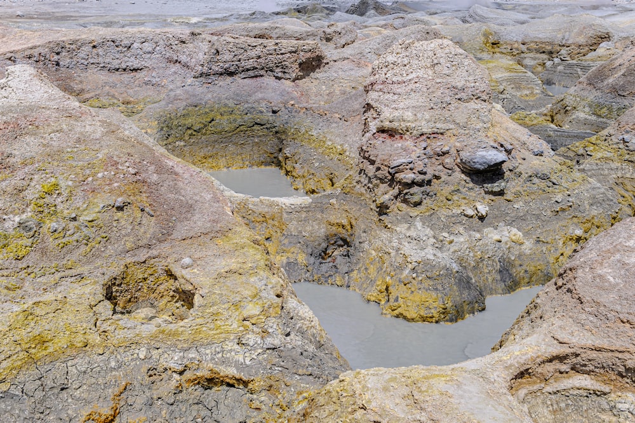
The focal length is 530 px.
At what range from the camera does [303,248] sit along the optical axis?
5.75 metres

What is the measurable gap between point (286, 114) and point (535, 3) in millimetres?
24457

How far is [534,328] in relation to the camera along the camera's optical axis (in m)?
3.50

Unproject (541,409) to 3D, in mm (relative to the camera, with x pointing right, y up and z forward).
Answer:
(1278, -1133, 3000)

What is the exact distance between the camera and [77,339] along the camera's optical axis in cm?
295

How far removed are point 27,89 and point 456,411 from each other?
452cm

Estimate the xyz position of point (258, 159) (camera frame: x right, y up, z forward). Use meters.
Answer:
(-0.97, 0.86, 8.61)

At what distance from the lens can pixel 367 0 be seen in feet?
88.9

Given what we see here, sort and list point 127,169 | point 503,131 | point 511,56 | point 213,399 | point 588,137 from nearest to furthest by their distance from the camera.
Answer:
point 213,399 → point 127,169 → point 503,131 → point 588,137 → point 511,56

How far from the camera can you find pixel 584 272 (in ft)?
11.6

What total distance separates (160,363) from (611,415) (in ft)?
8.30

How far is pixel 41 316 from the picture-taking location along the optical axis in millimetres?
3023

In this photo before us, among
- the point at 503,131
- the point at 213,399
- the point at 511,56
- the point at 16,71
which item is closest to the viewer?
the point at 213,399

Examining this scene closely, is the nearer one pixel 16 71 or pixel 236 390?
pixel 236 390

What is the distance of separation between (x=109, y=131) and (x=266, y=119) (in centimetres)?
413

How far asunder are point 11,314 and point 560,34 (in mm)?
18349

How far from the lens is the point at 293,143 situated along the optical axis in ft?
26.8

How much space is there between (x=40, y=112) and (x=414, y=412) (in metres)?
3.84

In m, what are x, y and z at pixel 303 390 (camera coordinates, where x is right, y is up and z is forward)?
(-0.08, -1.04, 3.05)

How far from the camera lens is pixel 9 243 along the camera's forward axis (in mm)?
3426

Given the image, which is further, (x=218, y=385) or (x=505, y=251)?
(x=505, y=251)

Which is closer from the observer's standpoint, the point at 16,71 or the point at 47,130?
the point at 47,130

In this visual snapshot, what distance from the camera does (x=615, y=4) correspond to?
25172 mm
